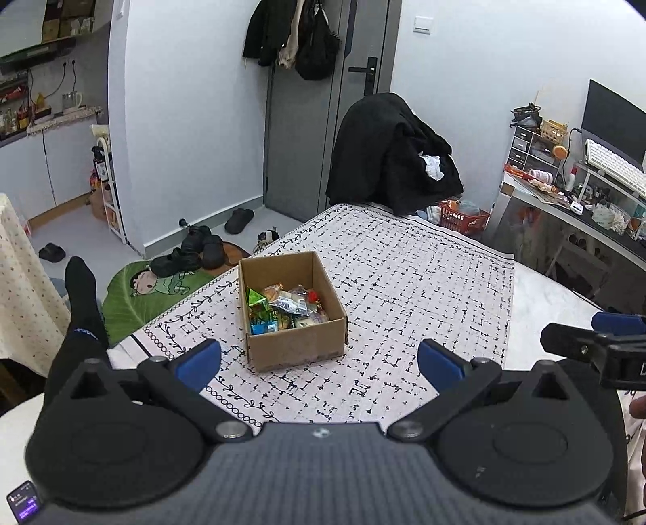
Tell me how far into the scene the spot at (x=320, y=179) sits, measured from the camera.
A) 1.7 m
B) 3.5 m
Answer: A
Tell me how far into the scene the spot at (x=182, y=236) sits, measured from the camera.
A) 2.2 m
B) 1.0 m
C) 1.5 m
D) 0.7 m
Answer: C
Tell me how far into the scene the spot at (x=517, y=194) sits, measured from the camera.
A) 0.7 m
B) 0.4 m
C) 0.2 m
Answer: A
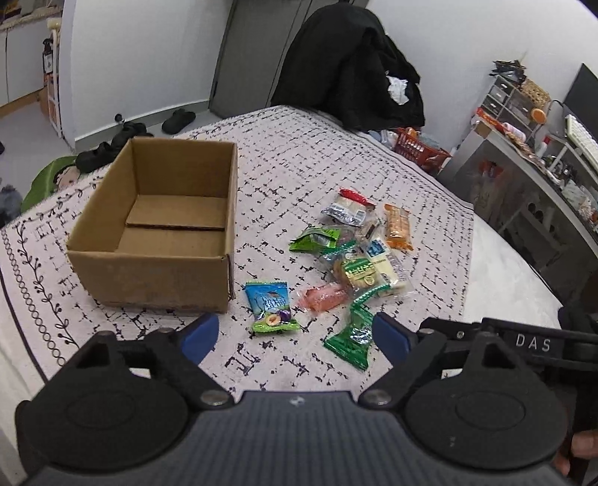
Tell me how far into the scene the spot at (x=262, y=94) sits, measured from the camera.
A) 1.3 m
B) 9.6 m
C) 5.0 m
D) 2.6 m
Answer: A
Tell me how far into the scene the spot at (x=221, y=265) sits, measured from the camera. No need to be exact.
Answer: 0.2 m
Tell me how far into the scene the spot at (x=484, y=98) sits, measured from the camera.
A) 0.4 m
B) 0.7 m
Answer: B
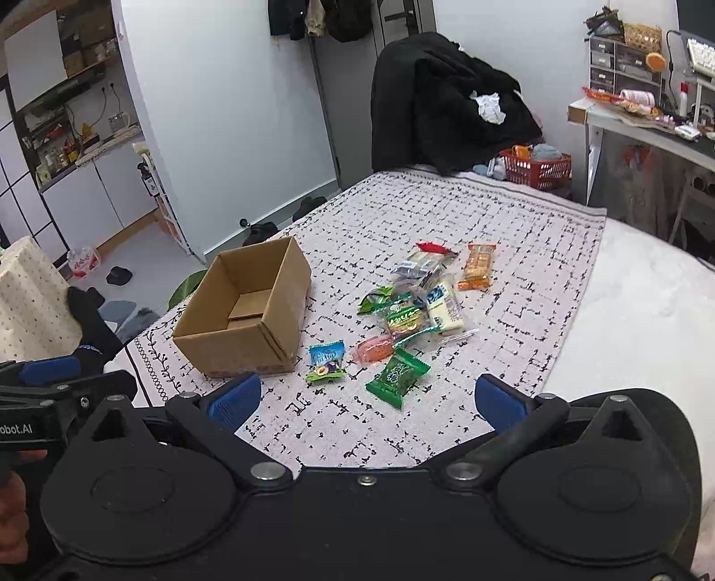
Tell me how far into the scene the spot at (x=335, y=430) sits, measured from the camera.
A) 0.5 m
B) 0.2 m
C) 0.3 m
Answer: C
Tell me how far into the scene the spot at (x=369, y=18) sits, measured from the camera.
A) 1.1 m
B) 0.6 m
Answer: A
Tell me how far into the scene the spot at (x=368, y=380) sits, measured from the camera.
A) 0.7 m
B) 0.4 m
C) 0.2 m
Answer: B
